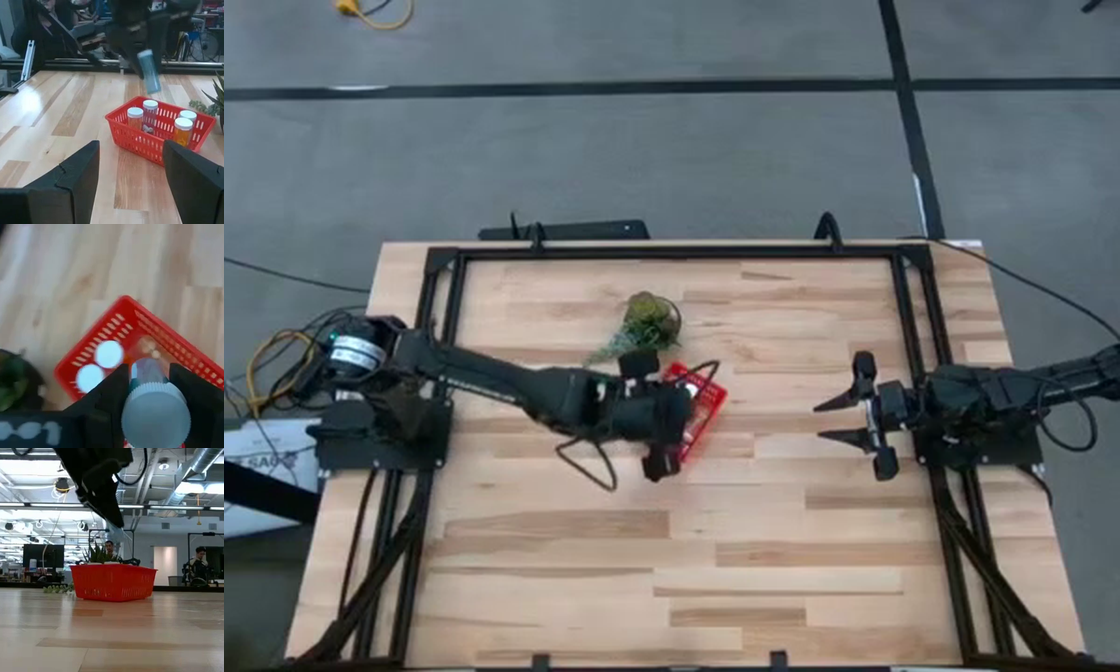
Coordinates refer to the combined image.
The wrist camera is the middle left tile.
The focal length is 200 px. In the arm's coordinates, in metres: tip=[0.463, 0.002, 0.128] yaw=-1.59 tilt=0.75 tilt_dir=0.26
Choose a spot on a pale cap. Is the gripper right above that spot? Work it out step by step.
Pale cap: pixel (155, 412)
Going straight down, the gripper lands at: (152, 373)
Offset right in the image: about 0.006 m
Offset up in the image: about -0.021 m
Image right, in the arm's axes = (cos(yaw), sin(yaw)) = (cos(-1.59), sin(-1.59)) = (-0.019, -1.000)
Image up, in the arm's axes = (-sin(yaw), cos(yaw)) = (1.000, -0.019)
Move = offset right * image right + offset up * image up = 0.006 * (-0.019, -1.000) + (-0.021) * (1.000, -0.019) = (-0.021, -0.006) m
New position = tip + move = (0.463, 0.002) + (-0.021, -0.006) = (0.442, -0.004) m
Length of the move = sqrt((-0.021)^2 + (-0.006)^2) = 0.022 m
Lined up (within 0.02 m)? 0.022 >= 0.02, so no
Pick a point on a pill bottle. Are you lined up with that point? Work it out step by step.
Pill bottle: pixel (149, 373)
Going straight down, the gripper lands at: (152, 373)
Offset right in the image: about 0.002 m
Offset up in the image: about -0.005 m
Image right, in the arm's axes = (cos(yaw), sin(yaw)) = (cos(-1.59), sin(-1.59)) = (-0.019, -1.000)
Image up, in the arm's axes = (-sin(yaw), cos(yaw)) = (1.000, -0.019)
Move = offset right * image right + offset up * image up = 0.002 * (-0.019, -1.000) + (-0.005) * (1.000, -0.019) = (-0.005, -0.002) m
New position = tip + move = (0.463, 0.002) + (-0.005, -0.002) = (0.458, 0.000) m
Length of the move = sqrt((-0.005)^2 + (-0.002)^2) = 0.005 m
Lined up (within 0.02 m)? 0.005 < 0.02, so yes
